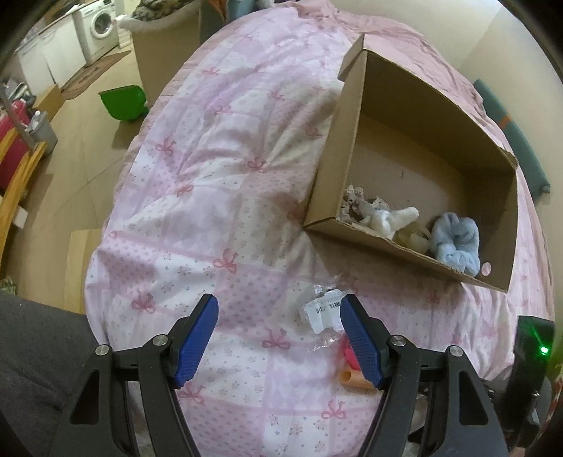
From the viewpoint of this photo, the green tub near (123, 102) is 64.3 centimetres away.
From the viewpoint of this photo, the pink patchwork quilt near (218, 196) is 20.3 centimetres away.
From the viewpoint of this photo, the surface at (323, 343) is 18.5 centimetres away.
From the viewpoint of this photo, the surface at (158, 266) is 17.2 centimetres away.
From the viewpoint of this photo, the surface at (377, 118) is 23.8 centimetres away.
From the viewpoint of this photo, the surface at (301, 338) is 18.3 centimetres away.
